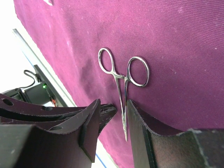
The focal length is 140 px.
Comparing the thin metal clamp near (120, 75) and the spot at pixel (22, 98), the smaller distance from the camera belongs to the thin metal clamp near (120, 75).
Comparing the spot at pixel (92, 97) and the spot at pixel (102, 123), the smaller distance from the camera belongs to the spot at pixel (102, 123).
Measured from the camera, the farther of the spot at pixel (185, 41) and the spot at pixel (44, 122) is the spot at pixel (44, 122).
Looking at the spot at pixel (120, 162) and the spot at pixel (128, 26), the camera sits closer to the spot at pixel (128, 26).
